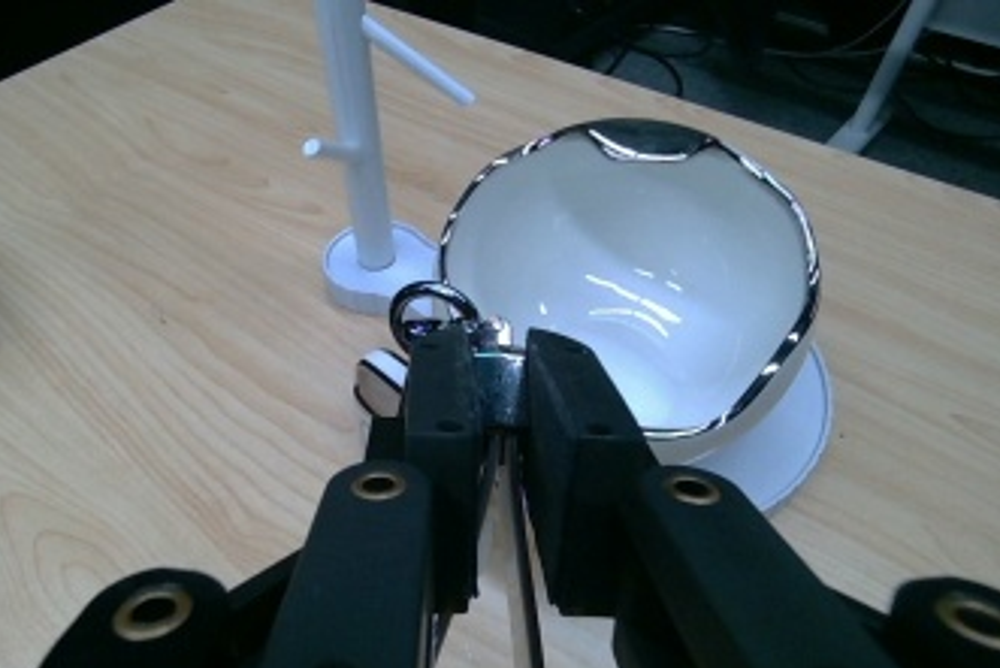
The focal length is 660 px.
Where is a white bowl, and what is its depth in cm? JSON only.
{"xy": [629, 237], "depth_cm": 28.4}
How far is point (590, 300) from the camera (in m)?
0.287
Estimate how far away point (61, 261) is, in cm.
39.0
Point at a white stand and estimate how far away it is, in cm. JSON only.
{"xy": [379, 255], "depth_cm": 34.2}
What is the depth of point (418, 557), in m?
0.062
